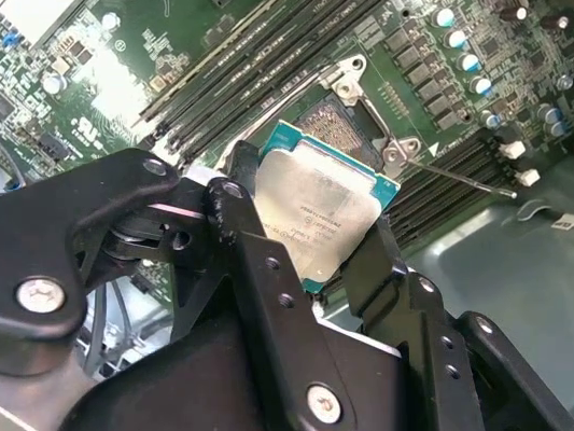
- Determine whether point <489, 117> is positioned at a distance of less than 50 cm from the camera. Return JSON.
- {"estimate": true}
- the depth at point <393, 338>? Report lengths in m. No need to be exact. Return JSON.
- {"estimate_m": 0.10}
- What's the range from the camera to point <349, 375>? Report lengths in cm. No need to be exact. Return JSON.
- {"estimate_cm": 8}
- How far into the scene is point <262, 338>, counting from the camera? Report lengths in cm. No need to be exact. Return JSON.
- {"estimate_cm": 7}
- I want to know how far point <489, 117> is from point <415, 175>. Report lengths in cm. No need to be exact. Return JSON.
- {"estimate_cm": 5}
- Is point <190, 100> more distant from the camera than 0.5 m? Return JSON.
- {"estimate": false}
